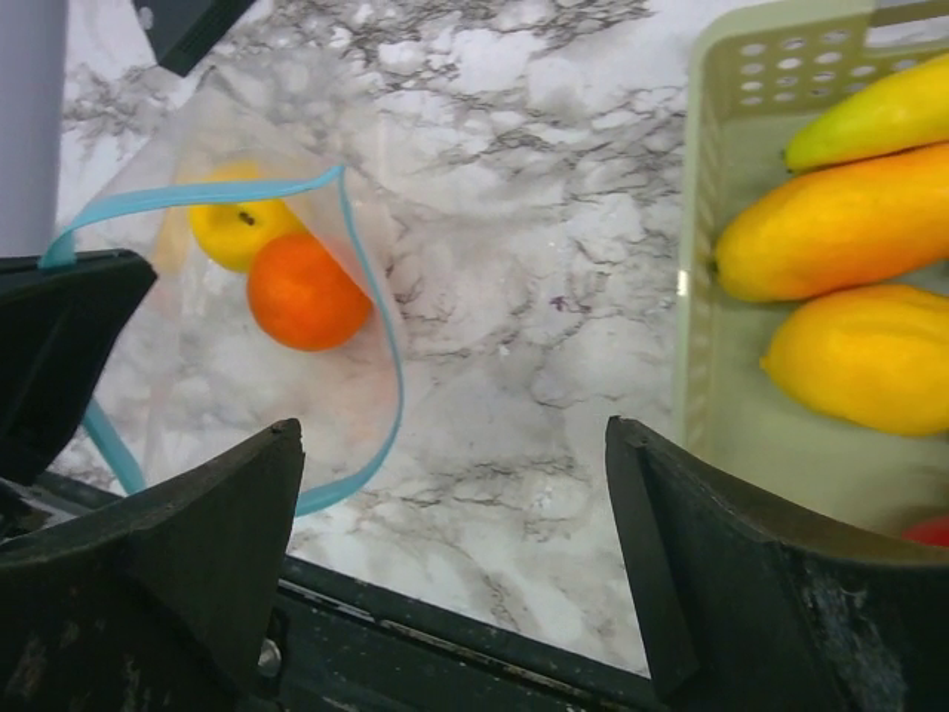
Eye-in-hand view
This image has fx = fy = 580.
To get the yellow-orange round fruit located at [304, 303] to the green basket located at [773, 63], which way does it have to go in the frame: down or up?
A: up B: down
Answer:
A
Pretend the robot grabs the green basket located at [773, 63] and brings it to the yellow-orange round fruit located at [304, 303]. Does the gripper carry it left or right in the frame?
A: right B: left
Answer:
B
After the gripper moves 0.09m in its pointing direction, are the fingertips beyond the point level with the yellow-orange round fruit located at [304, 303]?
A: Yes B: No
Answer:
B
